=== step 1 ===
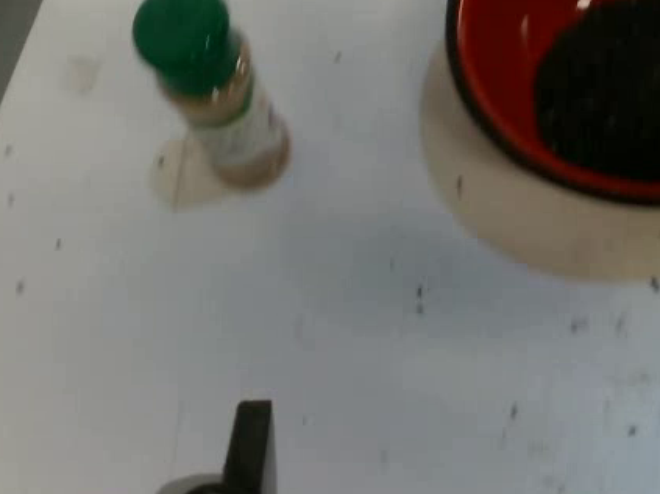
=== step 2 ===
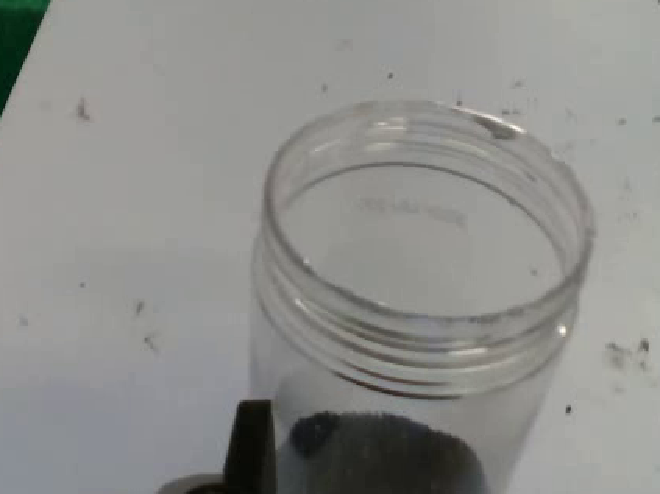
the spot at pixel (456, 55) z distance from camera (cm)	51.2
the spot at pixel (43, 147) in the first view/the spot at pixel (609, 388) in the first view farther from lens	spot at pixel (43, 147) in the first view
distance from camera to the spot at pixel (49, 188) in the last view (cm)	43.3
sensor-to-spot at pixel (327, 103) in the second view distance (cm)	48.1
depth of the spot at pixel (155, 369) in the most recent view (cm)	36.8
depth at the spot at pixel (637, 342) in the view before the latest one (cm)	36.7
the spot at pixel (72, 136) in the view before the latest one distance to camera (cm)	45.6
